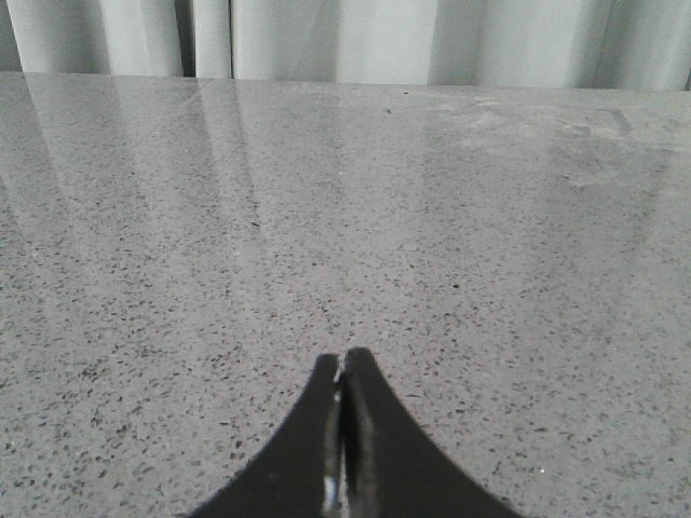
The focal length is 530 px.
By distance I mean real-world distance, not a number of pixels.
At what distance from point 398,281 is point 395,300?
16 millimetres

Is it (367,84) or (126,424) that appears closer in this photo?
(126,424)

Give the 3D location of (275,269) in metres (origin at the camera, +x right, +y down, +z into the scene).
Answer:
(-0.035, 0.012, 0.278)

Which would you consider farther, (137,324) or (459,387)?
(137,324)

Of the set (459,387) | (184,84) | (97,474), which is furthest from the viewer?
(184,84)

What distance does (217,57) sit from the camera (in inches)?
24.27

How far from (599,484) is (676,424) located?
45mm

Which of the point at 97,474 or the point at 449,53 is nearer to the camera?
the point at 97,474

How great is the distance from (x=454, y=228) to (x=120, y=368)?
0.198 m

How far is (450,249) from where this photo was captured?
0.299 m

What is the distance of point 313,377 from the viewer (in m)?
0.100

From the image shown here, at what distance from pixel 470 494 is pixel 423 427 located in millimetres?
134

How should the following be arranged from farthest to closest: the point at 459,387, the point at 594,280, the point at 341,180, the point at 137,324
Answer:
the point at 341,180 → the point at 594,280 → the point at 137,324 → the point at 459,387

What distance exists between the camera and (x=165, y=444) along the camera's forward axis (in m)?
0.184

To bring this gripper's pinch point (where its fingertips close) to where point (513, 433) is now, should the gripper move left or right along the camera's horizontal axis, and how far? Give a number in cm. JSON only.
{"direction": "right", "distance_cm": 5.8}

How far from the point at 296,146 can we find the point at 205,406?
0.282m

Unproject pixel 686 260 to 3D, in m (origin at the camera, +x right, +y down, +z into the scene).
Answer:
(0.187, 0.008, 0.292)

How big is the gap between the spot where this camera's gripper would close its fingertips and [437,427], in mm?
87

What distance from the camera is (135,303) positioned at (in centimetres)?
25.1

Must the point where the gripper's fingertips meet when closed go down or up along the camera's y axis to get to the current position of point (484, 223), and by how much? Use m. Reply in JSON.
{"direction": "up", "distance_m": 0.046}

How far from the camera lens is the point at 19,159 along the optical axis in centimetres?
40.5

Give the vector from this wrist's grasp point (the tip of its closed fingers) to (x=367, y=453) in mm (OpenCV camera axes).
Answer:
(1, -3, -42)

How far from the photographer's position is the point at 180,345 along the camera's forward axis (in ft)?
0.742

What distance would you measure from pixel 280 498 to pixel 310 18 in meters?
0.609

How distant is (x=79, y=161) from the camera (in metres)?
0.403

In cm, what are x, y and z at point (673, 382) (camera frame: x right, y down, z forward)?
(13.1, 5.4, 21.2)

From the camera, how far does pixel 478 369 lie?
217 millimetres
